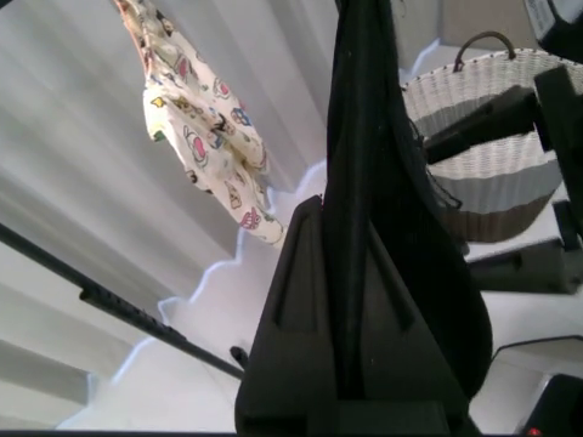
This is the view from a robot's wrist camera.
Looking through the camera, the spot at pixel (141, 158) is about 43.6 in away.
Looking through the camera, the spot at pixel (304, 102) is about 53.1 in away.
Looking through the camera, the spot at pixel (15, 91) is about 34.7 in away.
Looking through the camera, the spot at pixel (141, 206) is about 46.7 in away.
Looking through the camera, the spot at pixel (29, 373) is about 45.6 in away.
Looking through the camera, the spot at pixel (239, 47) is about 44.2 in away.
